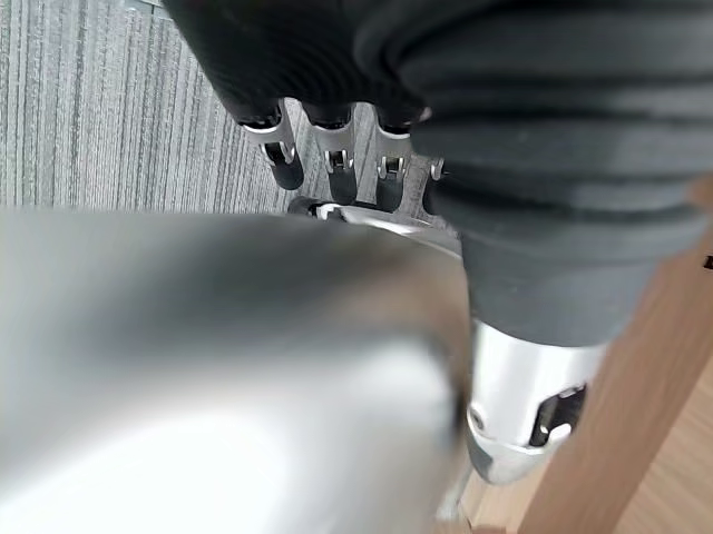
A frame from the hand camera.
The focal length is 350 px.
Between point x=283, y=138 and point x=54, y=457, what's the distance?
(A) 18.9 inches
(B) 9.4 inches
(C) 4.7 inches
(C)
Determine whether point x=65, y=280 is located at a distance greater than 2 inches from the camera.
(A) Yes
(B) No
(A)
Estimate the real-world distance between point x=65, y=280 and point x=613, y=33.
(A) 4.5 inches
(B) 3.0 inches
(A)
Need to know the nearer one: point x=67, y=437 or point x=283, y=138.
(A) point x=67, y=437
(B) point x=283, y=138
(A)
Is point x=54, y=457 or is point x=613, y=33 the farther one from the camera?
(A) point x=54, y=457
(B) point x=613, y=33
(A)
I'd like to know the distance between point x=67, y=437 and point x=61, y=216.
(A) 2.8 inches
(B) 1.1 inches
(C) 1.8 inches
(A)
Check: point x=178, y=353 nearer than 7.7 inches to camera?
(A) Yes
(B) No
(A)
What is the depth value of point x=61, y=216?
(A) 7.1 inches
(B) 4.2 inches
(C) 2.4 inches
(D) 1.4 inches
(B)
